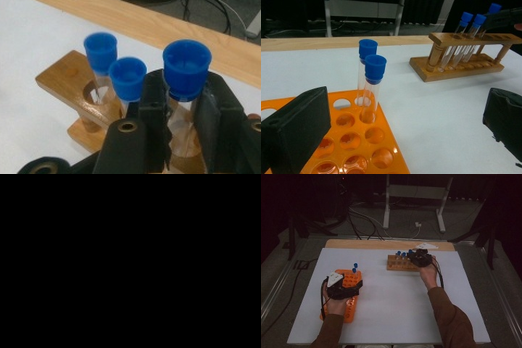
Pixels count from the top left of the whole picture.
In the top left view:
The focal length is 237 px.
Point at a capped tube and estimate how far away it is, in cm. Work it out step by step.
Position in the image: (184, 95)
Opposite edges: (175, 100), (191, 40)
Size in the image = √((191 - 175)² + (100 - 40)²) = 62 px
Actual size ≈ 1.9 cm
Depth = focal length · actual size / size in the image = 237 · 1.9 / 62 = 7.3 cm
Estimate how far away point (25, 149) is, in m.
0.21
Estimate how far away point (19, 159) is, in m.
0.21
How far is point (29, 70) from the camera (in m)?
0.28
